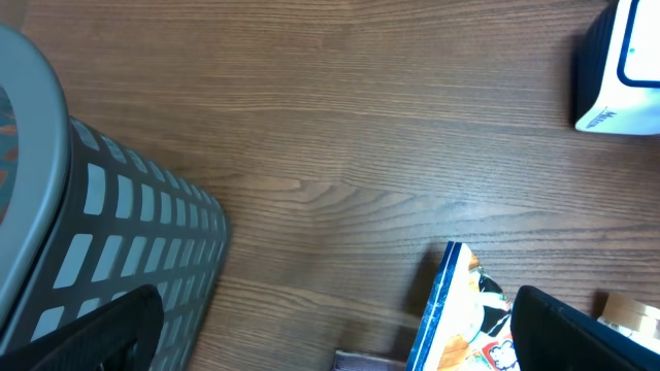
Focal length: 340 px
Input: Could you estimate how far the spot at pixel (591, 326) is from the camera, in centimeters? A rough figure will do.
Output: 7
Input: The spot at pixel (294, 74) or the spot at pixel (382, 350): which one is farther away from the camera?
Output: spot at pixel (294, 74)
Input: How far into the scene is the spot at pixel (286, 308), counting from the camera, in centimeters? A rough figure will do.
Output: 38
